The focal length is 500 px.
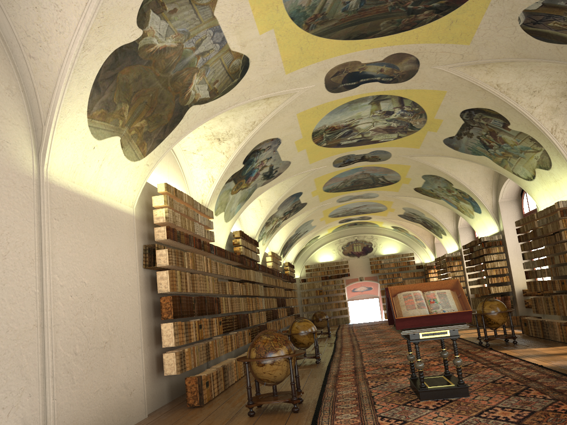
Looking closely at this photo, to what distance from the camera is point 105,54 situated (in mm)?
7535

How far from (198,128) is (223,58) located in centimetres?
365

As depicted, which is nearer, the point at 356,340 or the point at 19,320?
the point at 19,320

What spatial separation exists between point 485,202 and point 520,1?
43.2ft

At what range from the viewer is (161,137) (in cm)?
1038

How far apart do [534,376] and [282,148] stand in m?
10.0

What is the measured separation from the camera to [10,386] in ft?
20.0

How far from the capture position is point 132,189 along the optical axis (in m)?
10.2

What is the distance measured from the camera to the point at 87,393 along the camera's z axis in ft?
25.0

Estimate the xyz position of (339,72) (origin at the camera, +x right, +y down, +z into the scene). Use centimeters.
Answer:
(141, -352, 1254)

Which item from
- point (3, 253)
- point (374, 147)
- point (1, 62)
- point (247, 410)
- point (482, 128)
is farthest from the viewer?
point (374, 147)

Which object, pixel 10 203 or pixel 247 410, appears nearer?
pixel 10 203

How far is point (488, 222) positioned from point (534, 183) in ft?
20.8

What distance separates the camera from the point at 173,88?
9574mm

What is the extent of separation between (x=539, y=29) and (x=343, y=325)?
2792cm

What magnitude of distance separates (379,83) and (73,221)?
895cm

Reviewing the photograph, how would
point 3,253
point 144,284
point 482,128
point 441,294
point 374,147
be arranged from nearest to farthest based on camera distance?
point 3,253 < point 441,294 < point 144,284 < point 482,128 < point 374,147

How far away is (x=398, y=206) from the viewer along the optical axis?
3031cm

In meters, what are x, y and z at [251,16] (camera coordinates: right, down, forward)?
(-0.59, -3.57, 9.13)

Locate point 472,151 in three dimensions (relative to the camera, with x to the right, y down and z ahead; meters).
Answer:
(6.69, -2.16, 17.57)

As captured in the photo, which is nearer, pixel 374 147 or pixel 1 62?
pixel 1 62

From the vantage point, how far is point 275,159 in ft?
55.6

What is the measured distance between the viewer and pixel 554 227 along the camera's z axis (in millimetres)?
13902
